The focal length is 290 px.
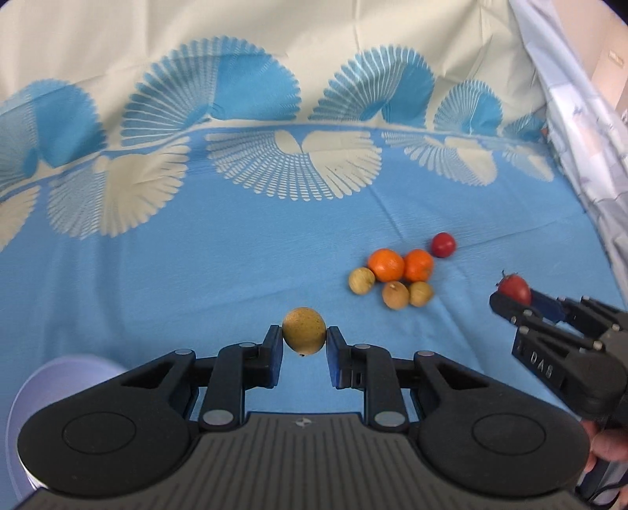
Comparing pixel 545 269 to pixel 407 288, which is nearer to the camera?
pixel 407 288

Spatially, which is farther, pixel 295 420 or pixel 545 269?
pixel 545 269

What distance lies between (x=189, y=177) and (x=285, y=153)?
0.14 metres

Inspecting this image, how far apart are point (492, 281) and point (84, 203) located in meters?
0.52

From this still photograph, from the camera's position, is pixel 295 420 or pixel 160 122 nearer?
pixel 295 420

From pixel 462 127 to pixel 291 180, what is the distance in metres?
0.46

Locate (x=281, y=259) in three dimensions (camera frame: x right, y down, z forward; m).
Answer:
(-0.025, -0.003, 0.294)

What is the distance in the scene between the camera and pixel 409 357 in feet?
0.80

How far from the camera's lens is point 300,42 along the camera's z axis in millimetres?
337

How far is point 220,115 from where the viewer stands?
0.35m

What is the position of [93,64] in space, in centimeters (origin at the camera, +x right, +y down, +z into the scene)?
(-29.0, -27.0, 24.5)

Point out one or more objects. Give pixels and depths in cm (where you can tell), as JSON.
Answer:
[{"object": "stemmed tomato", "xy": [514, 287], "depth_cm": 19.5}, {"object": "blue cloth", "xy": [196, 283], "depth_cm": 26.6}, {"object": "tan round fruit", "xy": [304, 330], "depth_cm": 13.1}, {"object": "pale lavender dish", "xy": [59, 396]}]

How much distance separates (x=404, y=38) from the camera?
13.56 inches

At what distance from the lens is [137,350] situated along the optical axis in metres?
0.22

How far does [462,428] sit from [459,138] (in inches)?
24.48

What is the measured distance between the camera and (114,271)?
25.6 cm

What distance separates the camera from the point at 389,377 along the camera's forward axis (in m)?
0.08

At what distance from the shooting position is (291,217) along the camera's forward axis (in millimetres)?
328
